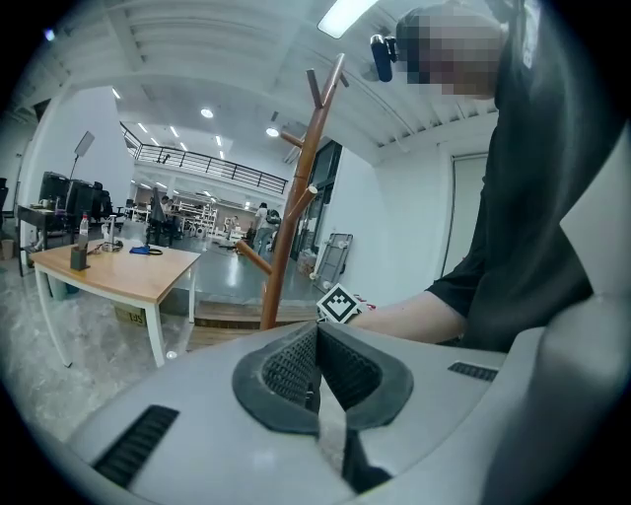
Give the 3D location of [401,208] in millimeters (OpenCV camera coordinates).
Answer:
(1118, -548, 1738)

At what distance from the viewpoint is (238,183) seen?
492.7 centimetres

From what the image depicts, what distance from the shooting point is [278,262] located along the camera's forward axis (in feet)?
0.955

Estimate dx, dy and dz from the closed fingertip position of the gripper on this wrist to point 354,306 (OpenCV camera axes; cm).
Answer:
(6.7, 5.4, 16.3)

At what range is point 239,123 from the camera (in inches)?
144.32

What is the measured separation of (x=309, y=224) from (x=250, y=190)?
295.7 cm

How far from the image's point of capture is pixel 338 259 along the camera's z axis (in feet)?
8.367

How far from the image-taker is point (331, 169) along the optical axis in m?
3.738

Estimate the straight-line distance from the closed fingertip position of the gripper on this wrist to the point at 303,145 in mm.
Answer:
335

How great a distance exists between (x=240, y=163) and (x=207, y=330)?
5675 mm

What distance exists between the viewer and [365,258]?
7.030 feet

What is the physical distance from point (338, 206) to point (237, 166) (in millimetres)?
4435

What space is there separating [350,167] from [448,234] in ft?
7.355

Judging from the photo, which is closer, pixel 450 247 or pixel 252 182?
pixel 450 247

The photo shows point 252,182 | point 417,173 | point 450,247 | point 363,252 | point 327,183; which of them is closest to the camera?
point 450,247

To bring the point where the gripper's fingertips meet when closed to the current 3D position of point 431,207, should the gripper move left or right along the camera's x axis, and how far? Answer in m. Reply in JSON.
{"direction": "right", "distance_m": 1.303}

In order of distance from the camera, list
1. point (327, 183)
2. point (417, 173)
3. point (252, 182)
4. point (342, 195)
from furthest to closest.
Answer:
1. point (252, 182)
2. point (327, 183)
3. point (342, 195)
4. point (417, 173)

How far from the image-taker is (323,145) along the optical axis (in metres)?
4.240

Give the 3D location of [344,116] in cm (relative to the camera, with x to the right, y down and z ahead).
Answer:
(39.4, -181.5, 159.5)

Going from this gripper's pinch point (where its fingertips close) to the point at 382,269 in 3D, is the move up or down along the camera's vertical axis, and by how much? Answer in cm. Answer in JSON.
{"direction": "down", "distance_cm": 19.9}

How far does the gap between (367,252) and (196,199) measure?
5.875 meters

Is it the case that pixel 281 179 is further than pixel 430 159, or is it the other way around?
pixel 281 179

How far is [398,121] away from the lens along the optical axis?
4.655 feet

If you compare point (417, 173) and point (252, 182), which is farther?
point (252, 182)

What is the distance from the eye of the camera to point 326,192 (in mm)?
3750

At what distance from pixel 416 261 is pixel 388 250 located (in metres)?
0.404

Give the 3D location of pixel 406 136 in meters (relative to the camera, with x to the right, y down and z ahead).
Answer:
(1.300, -1.631, 1.617)
